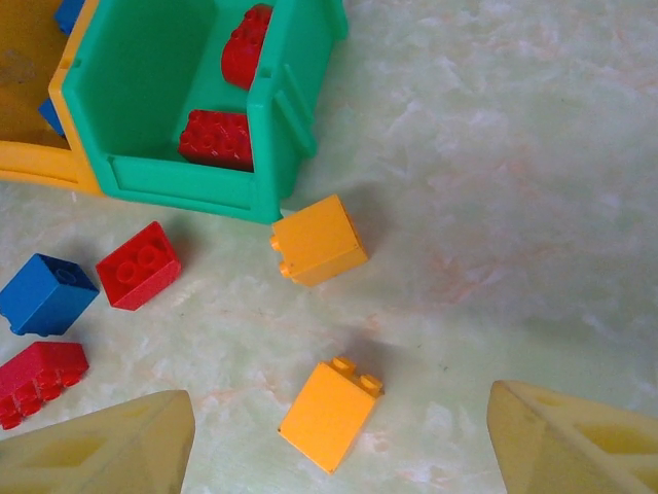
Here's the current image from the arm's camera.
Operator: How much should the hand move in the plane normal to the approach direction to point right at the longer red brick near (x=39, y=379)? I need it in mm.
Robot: 169 millimeters to the left, 91 millimeters down
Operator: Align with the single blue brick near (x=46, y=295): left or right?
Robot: Left
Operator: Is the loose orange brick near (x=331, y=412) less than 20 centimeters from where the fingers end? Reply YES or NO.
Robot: YES
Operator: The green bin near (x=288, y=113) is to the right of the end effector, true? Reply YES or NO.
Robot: NO
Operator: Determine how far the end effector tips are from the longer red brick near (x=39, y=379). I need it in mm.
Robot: 219 millimeters
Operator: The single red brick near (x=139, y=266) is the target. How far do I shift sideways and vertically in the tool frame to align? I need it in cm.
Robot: 11.8 centimeters to the left, 3.9 centimeters down
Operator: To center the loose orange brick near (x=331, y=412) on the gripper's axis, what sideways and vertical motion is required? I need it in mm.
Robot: 2 millimeters to the left, 71 millimeters down
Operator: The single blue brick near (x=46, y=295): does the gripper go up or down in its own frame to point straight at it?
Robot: Down
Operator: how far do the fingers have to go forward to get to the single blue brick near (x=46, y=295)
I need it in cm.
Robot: 13.4 centimeters
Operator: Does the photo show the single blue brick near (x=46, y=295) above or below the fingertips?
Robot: Above
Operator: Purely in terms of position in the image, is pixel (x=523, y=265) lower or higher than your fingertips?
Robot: Higher
